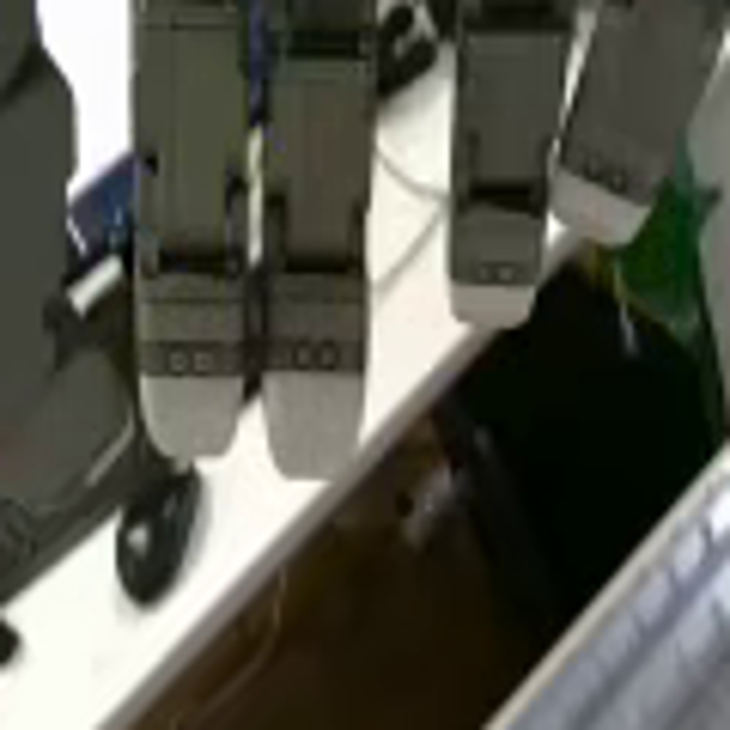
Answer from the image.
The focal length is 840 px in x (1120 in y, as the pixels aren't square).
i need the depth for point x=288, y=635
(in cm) Roughly 172 cm.
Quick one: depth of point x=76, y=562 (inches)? Roughly 32 in.
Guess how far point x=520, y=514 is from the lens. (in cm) Roughly 111 cm.
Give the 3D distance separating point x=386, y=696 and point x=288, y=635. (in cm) Roughly 28 cm.
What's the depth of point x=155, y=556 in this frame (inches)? Roughly 29 in.
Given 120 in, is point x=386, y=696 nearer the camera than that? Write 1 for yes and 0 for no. 1
